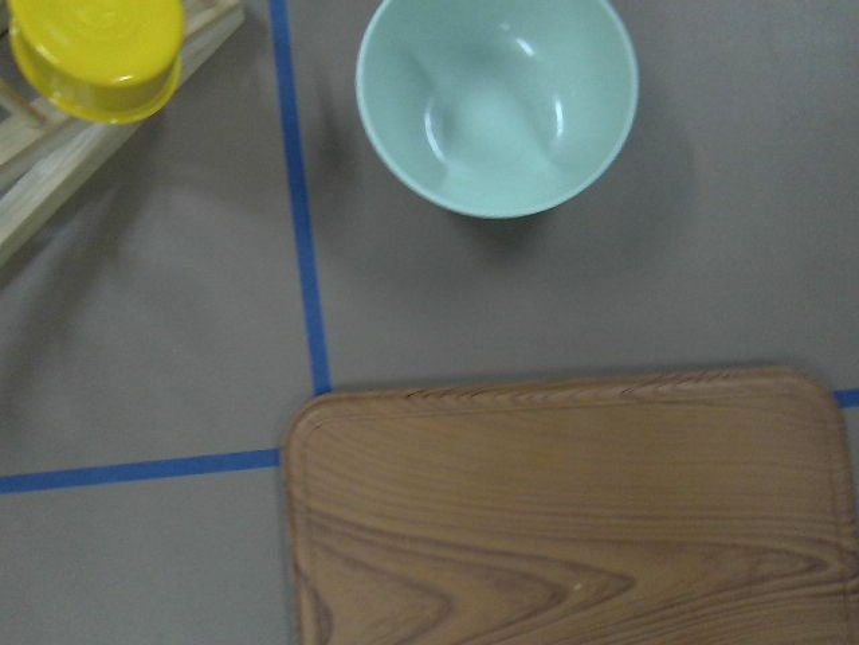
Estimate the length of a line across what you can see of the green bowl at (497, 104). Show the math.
Physical span: about 13.1 cm
Opposite edges: (360, 108), (635, 108)
Apparent span = 635 - 360 = 275 px
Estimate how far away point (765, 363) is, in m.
0.341
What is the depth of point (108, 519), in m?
0.342
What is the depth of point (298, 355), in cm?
34.7
